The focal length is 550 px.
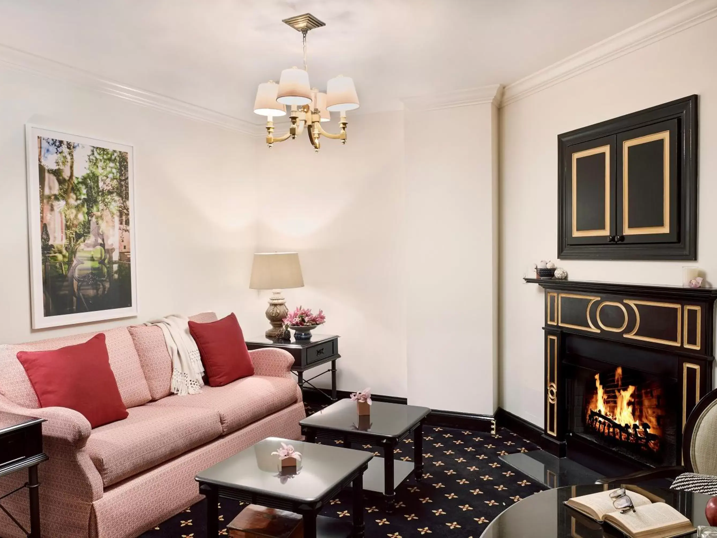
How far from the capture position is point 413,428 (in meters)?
3.34

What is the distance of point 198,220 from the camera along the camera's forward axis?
469 cm

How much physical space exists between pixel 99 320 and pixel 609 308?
11.0ft

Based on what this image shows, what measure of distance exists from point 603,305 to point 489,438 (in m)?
1.42

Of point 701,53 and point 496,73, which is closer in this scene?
point 701,53

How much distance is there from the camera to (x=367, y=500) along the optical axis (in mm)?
3174

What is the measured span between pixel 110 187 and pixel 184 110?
1.02 m

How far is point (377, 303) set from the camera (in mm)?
5013

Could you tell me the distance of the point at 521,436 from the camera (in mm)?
4224

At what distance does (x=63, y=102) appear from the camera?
3.53 metres

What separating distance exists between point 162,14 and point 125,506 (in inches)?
97.7

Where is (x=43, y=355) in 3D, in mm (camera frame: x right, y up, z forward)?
(-1708, -469, 2950)

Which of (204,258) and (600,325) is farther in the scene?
(204,258)

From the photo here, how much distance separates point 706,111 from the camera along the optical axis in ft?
9.33

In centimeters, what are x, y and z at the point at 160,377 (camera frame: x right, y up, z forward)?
(-136, -74, 373)

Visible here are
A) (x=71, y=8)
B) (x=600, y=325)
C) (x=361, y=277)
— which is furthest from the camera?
(x=361, y=277)

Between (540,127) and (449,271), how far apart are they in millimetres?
1281

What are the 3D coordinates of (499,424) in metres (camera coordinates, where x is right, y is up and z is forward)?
(1.13, -1.25, 4.46)

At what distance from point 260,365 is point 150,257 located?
1194 mm

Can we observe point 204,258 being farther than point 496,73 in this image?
Yes

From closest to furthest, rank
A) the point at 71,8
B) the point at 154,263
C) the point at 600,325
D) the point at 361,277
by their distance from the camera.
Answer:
1. the point at 71,8
2. the point at 600,325
3. the point at 154,263
4. the point at 361,277

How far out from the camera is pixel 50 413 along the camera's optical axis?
2.54m

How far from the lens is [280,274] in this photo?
4713 mm
